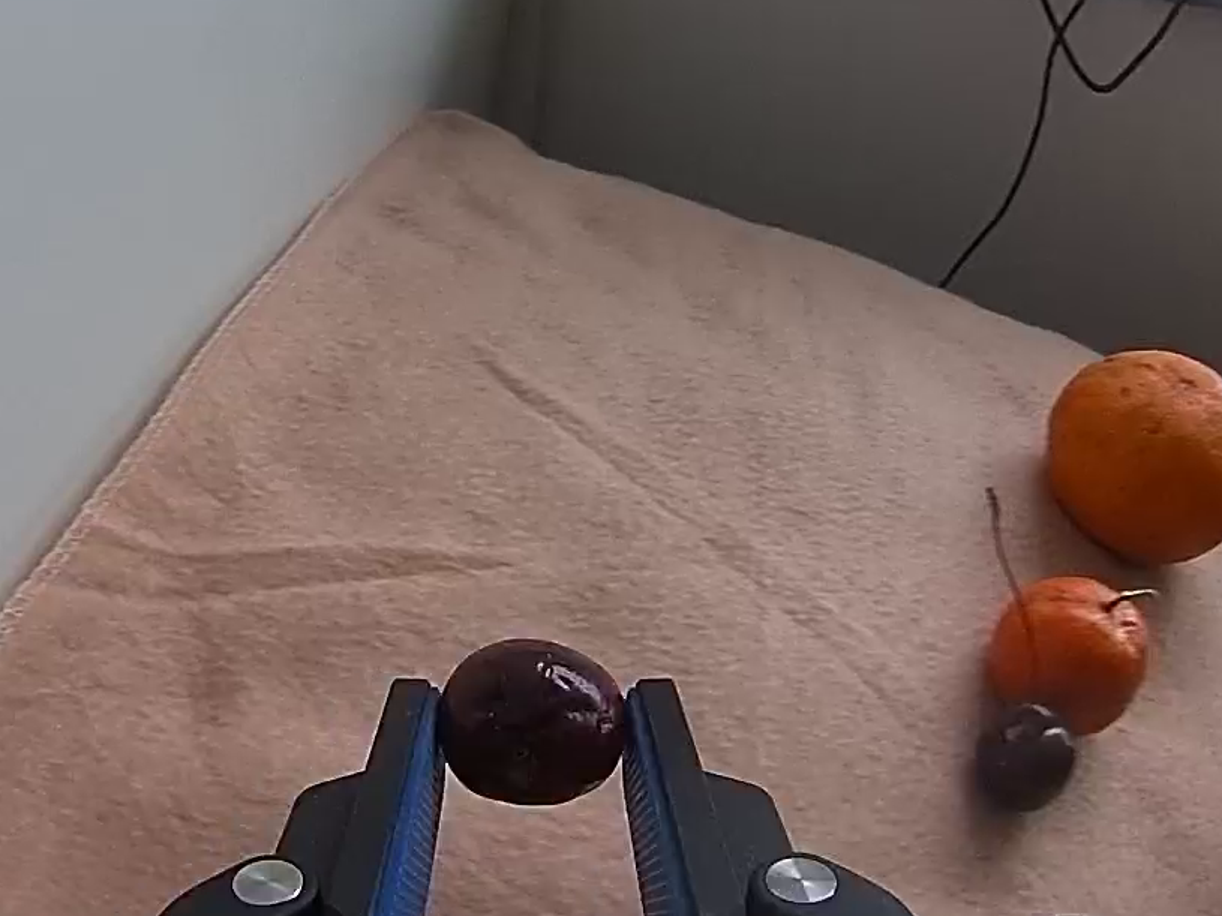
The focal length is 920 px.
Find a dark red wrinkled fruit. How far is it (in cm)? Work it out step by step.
Position in the image: (531, 721)
Edges: (438, 721), (622, 721)
Span in the image = 622 - 438 = 184 px
Actual span ~ 2.3 cm
Distance from the camera = focal length * actual span / span in the image = 920 * 2.3 / 184 = 11.5 cm
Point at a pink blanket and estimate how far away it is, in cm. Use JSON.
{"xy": [630, 425], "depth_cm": 23.8}
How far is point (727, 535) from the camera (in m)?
0.219
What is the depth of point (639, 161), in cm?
47.4
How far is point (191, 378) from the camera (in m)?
0.203
